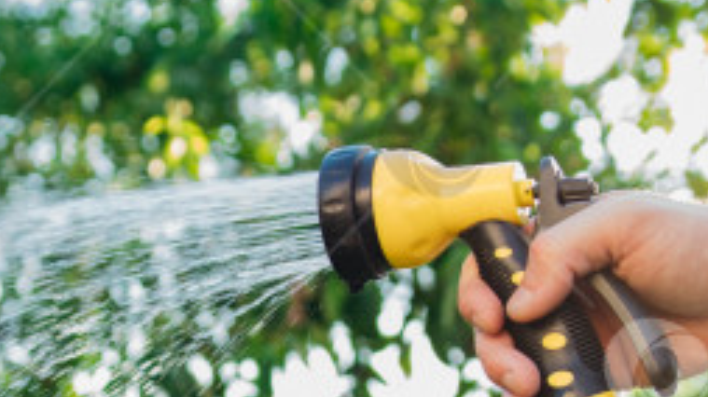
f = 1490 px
true distance the garden spray nozzle at (496, 233) to the black nozzle collar at (351, 216) - 5.7 centimeters
the black nozzle collar at (351, 216) depth value - 58.6 centimeters
sensor-to-nozzle trigger handle at (549, 334) distance - 56.4 centimeters
